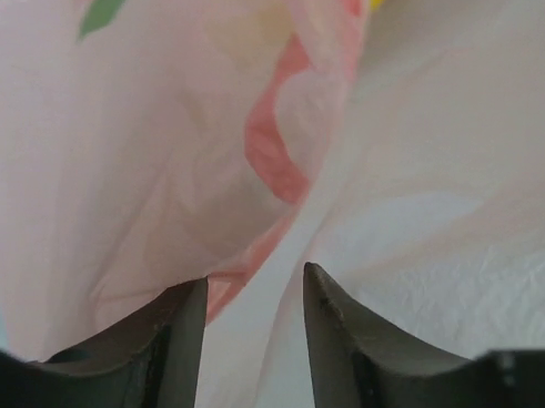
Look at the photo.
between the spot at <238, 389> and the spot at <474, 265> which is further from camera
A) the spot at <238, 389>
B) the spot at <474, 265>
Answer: A) the spot at <238, 389>
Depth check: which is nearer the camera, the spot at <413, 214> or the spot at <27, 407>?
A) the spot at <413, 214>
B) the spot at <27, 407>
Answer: B) the spot at <27, 407>
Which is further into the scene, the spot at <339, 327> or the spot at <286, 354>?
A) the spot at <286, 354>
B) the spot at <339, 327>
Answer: A) the spot at <286, 354>
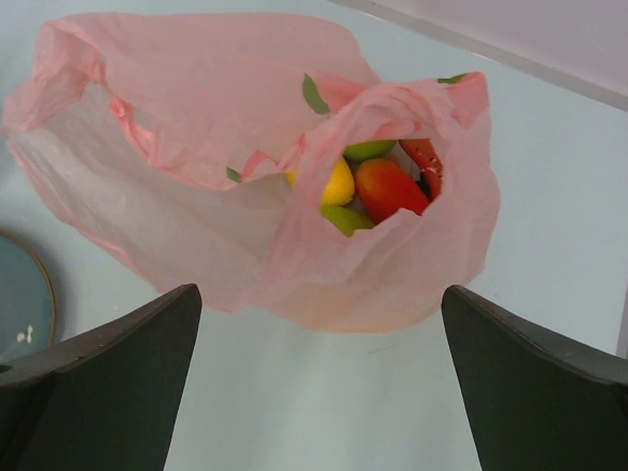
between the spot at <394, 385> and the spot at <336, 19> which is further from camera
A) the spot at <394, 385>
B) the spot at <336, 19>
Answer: B) the spot at <336, 19>
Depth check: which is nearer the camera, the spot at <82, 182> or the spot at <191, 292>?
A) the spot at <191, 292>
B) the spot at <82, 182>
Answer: A) the spot at <191, 292>
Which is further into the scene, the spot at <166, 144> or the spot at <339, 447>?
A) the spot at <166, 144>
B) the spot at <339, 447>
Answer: B) the spot at <339, 447>
